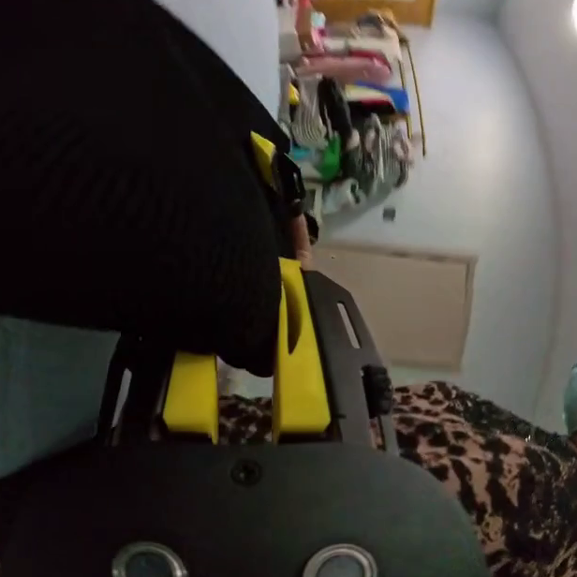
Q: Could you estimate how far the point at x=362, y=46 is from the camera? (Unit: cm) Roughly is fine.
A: ~163 centimeters.
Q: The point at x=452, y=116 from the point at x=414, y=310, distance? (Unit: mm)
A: ~1898 millimeters.
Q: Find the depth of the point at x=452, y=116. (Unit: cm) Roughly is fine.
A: ~201 centimeters.
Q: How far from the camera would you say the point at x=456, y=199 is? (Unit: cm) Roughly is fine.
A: ~204 centimeters.
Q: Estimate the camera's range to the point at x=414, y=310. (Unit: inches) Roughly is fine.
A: ~84 inches.
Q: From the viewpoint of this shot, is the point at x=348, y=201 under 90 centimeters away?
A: No.
